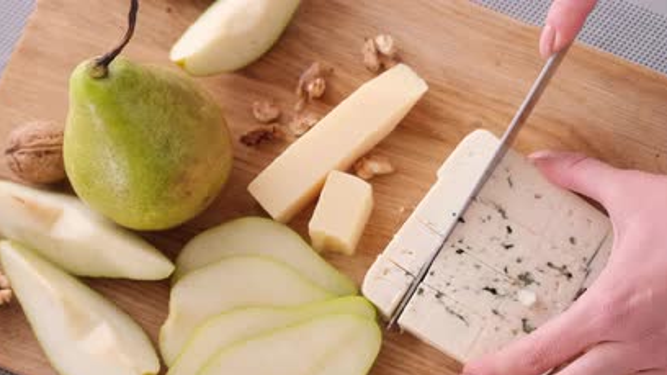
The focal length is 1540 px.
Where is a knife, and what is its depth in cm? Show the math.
Location: (484, 176)
Endpoints: (389, 326), (569, 45)
Apparent size = √((569 - 389)² + (326 - 45)²) = 334 px
Real size ≈ 17.9 cm
Depth = focal length · real size / apparent size = 1540 · 17.9 / 334 = 82.5 cm
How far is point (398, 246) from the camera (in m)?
0.844
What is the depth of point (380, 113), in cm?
85.8
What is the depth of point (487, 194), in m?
0.853
